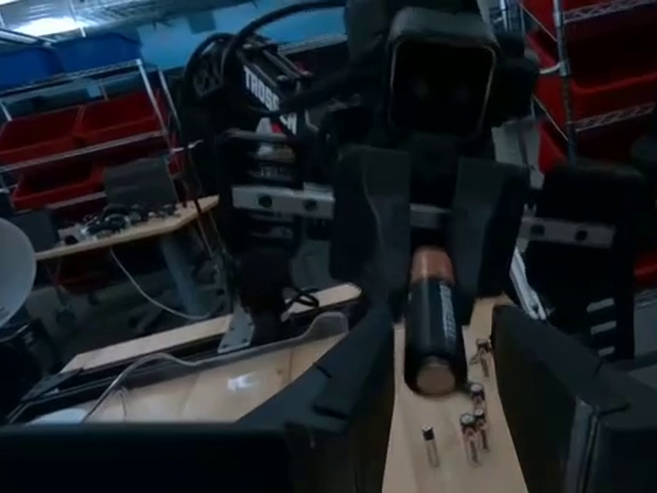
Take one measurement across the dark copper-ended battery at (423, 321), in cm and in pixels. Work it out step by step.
True span ≈ 1.2 cm
Endpoints: (405, 321), (456, 321)
Span in the image = 456 - 405 = 51 px
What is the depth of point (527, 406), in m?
0.08
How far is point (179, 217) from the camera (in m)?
2.61
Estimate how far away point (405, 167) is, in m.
0.17
